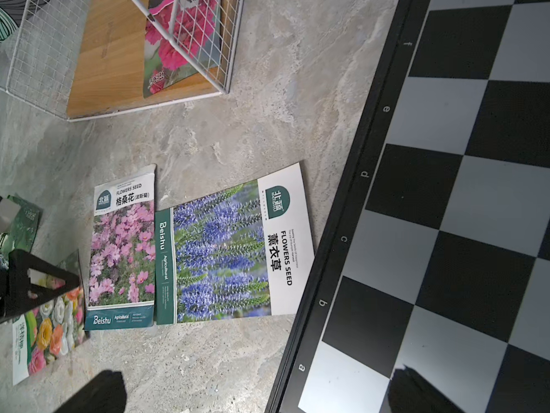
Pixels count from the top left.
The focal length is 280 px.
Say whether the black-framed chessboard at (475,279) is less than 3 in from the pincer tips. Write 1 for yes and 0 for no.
0
